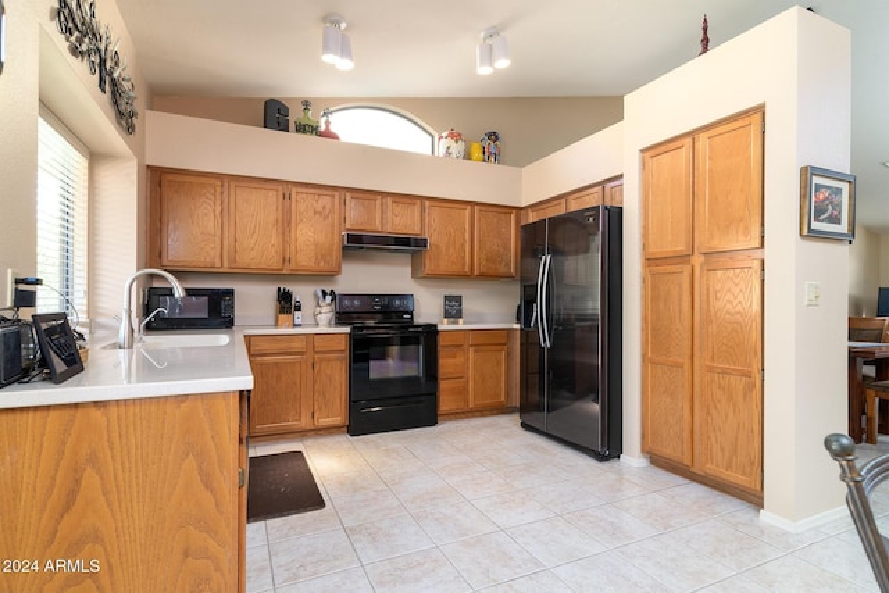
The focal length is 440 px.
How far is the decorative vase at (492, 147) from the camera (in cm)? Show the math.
Endpoints: (489, 131), (495, 163)
Actual span ≈ 35.0 cm
Apparent span = √((495 − 489)² + (163 − 131)²) = 33 px
Depth = focal length × actual span ÷ apparent span = 440 × 35.0 ÷ 33 = 466.7 cm
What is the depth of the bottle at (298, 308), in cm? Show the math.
Endpoints: (297, 294), (296, 327)
Actual span ≈ 29.0 cm
Apparent span = √((297 − 296)² + (327 − 294)²) = 33 px
Depth = focal length × actual span ÷ apparent span = 440 × 29.0 ÷ 33 = 386.7 cm
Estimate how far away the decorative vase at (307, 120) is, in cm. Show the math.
Endpoints: (306, 99), (306, 134)
Actual span ≈ 30.9 cm
Apparent span = 134 − 99 = 35 px
Depth = focal length × actual span ÷ apparent span = 440 × 30.9 ÷ 35 = 388.5 cm
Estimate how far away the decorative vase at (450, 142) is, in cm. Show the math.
Endpoints: (452, 128), (452, 158)
Actual span ≈ 30.0 cm
Apparent span = 158 − 128 = 30 px
Depth = focal length × actual span ÷ apparent span = 440 × 30.0 ÷ 30 = 440.0 cm
